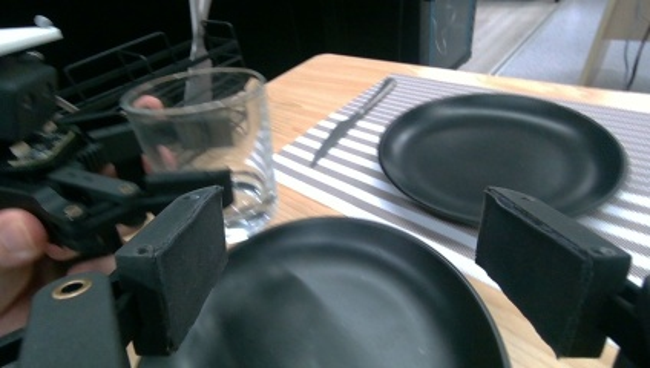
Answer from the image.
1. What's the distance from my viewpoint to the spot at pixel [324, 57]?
Approximately 65.9 centimeters.
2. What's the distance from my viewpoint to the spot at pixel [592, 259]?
Approximately 6.0 centimeters.
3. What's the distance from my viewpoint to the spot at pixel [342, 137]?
Approximately 42.2 centimeters.
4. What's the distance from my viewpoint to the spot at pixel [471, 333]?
Approximately 18.7 centimeters.
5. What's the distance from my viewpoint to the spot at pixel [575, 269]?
Approximately 6.3 centimeters.
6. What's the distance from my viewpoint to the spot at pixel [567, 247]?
Approximately 6.5 centimeters.
